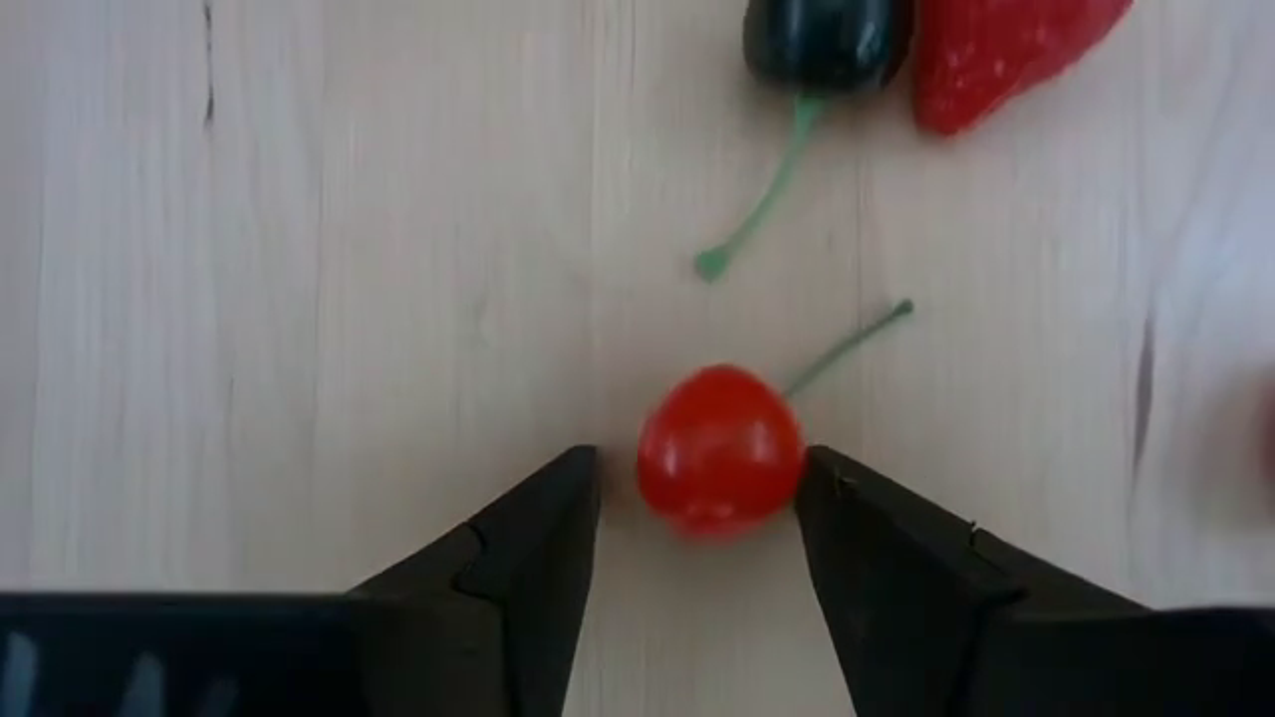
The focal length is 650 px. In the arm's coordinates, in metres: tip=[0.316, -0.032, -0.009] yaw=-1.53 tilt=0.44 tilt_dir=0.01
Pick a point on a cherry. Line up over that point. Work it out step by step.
Cherry: pixel (720, 447)
Going straight down, the gripper lands at: (703, 478)
Gap right in the image ≈ 0.001 m
Gap up in the image ≈ 0.006 m
Image right, in the arm's axes = (cos(yaw), sin(yaw)) = (cos(-1.53), sin(-1.53)) = (0.041, -0.999)
Image up, in the arm's axes = (-sin(yaw), cos(yaw)) = (0.999, 0.041)
Move = gap right × image right + gap up × image up = 0.001 × (0.041, -0.999) + 0.006 × (0.999, 0.041) = (0.006, -0.001) m
Target = tip + move = (0.316, -0.032) + (0.006, -0.001) = (0.322, -0.033) m
Length of the move = √(0.006² + (-0.001)²) = 0.006 m
Lined up already (within 0.02 m)? 0.006 < 0.02, so yes
